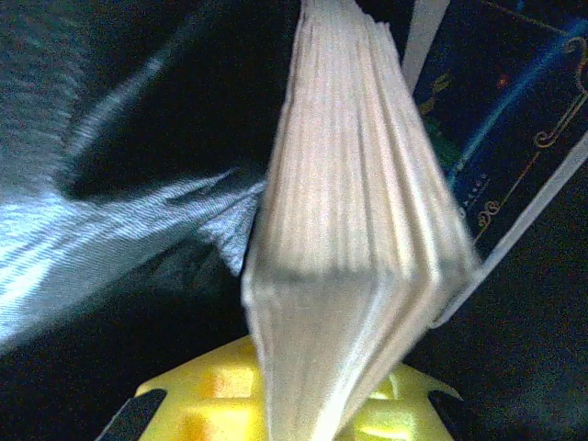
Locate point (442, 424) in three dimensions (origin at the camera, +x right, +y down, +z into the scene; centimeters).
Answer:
(2.3, 3.1, 5.5)

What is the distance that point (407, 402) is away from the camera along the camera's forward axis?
0.197 ft

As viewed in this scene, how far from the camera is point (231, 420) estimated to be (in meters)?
0.059

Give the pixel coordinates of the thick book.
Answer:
[349,231]

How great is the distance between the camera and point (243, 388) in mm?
72

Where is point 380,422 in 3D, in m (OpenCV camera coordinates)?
(0.015, 0.033, 0.059)

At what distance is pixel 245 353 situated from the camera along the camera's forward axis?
3.07 inches

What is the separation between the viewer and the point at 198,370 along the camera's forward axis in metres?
0.071

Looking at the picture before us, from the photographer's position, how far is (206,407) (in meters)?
0.059

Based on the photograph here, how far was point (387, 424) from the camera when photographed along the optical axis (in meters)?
0.059

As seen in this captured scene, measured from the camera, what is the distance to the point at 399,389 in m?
0.065
